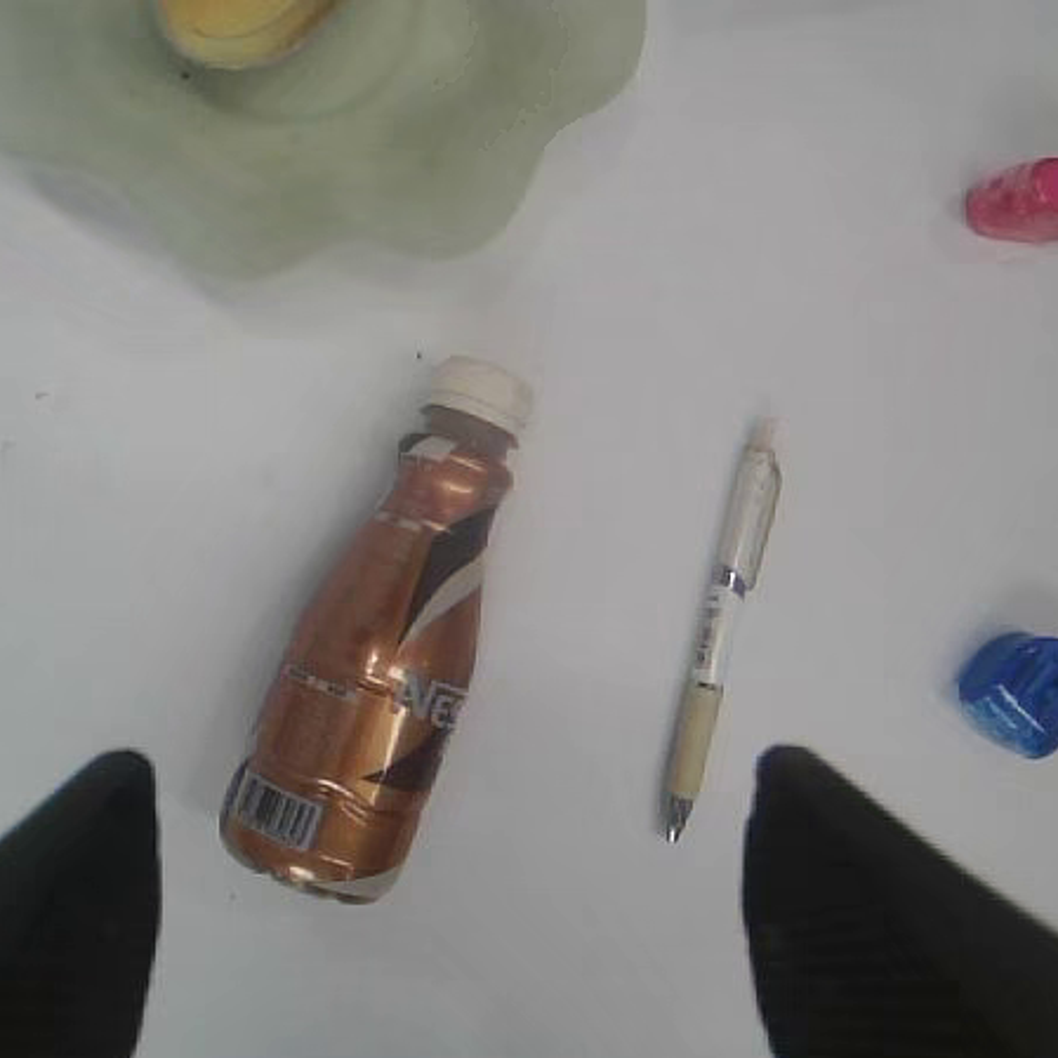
Looking at the picture, what's the actual width of the bottle located at (323, 802)? Answer in a sentence.
It's about 51 millimetres across.
What's the span of the bottle located at (323, 802) along its longest direction? Tell me briefly.
Roughly 163 millimetres.
